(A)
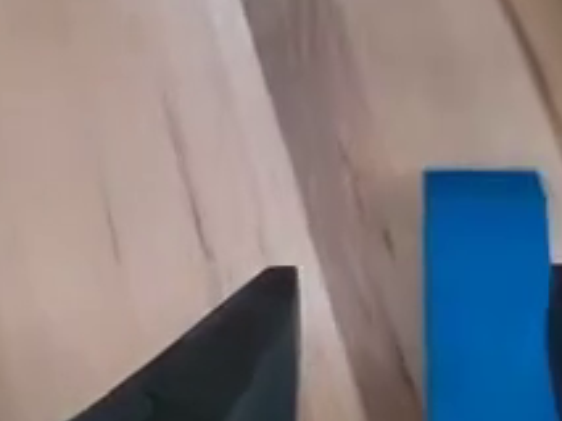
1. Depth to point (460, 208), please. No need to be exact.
about 13 cm
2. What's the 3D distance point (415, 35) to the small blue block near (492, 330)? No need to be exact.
about 6 cm
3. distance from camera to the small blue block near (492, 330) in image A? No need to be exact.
about 12 cm
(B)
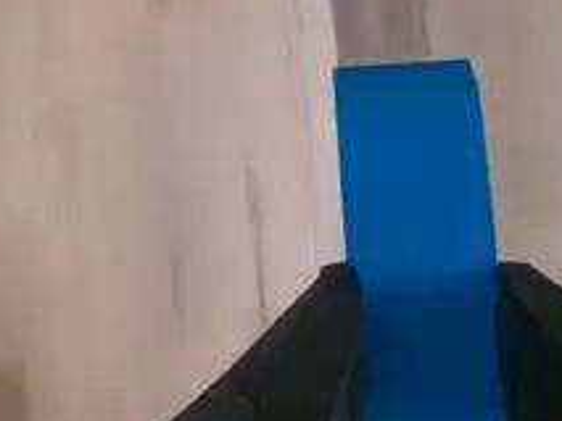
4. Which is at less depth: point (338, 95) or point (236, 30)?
point (338, 95)
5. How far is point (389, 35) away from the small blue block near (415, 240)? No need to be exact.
about 6 cm
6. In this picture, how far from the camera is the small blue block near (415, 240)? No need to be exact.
about 10 cm
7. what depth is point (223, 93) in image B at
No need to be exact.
about 15 cm
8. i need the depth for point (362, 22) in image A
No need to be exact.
about 15 cm
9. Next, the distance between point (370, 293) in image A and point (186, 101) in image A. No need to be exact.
about 5 cm
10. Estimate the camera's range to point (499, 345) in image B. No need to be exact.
about 10 cm
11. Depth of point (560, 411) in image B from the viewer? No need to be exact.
about 8 cm
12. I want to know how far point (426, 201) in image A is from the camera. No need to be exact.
about 13 cm
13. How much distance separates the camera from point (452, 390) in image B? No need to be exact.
about 10 cm
